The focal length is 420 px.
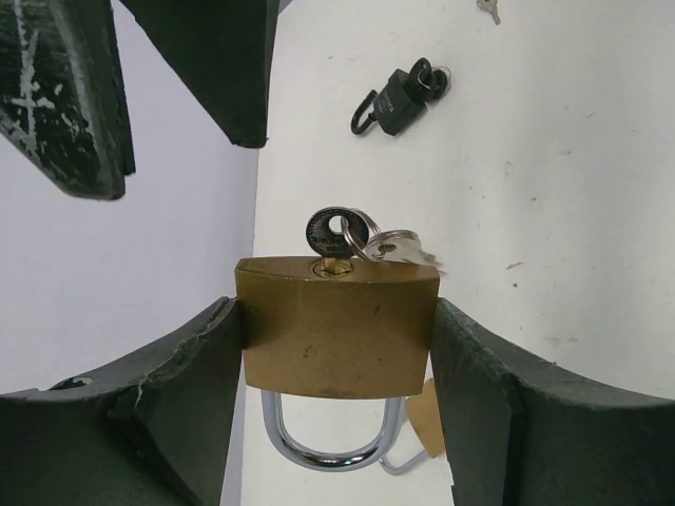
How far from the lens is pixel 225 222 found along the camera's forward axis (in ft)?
2.353

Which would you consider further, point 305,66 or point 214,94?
point 305,66

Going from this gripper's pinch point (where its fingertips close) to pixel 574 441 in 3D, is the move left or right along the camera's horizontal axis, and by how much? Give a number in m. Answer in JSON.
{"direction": "right", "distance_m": 0.032}

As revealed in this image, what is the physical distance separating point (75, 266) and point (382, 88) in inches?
18.98

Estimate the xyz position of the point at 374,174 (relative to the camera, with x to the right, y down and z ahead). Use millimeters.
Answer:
(44, -98, 492)

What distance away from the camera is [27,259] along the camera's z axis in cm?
54.4

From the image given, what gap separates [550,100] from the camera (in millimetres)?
337

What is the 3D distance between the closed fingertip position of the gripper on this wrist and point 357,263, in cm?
2.1

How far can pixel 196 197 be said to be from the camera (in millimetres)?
690

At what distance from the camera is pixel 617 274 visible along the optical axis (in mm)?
287

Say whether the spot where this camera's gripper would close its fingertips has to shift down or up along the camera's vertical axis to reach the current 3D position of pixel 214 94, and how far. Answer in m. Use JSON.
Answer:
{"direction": "up", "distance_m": 0.082}

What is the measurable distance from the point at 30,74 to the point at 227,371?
8.3 cm

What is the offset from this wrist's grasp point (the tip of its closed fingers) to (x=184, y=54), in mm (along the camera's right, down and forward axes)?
(-59, -96, 8)

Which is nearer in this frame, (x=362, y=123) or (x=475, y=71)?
(x=475, y=71)

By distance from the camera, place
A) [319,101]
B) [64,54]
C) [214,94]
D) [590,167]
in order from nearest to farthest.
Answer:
[64,54]
[214,94]
[590,167]
[319,101]

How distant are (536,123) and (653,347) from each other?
0.191 metres

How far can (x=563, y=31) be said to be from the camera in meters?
0.334

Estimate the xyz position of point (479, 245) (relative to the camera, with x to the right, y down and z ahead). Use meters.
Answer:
(0.128, -0.011, 0.374)

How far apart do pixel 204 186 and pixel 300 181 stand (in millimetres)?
188

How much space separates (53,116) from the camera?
7.4 cm

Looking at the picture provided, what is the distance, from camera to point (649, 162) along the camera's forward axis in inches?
10.99

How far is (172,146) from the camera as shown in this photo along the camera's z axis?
674 mm

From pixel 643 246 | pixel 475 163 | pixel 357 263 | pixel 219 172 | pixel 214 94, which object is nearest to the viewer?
pixel 357 263

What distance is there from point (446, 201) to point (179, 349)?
352mm

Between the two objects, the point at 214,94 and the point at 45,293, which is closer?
the point at 214,94

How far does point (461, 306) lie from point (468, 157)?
5.55 inches

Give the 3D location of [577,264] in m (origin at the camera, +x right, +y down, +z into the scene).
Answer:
(0.179, 0.005, 0.307)
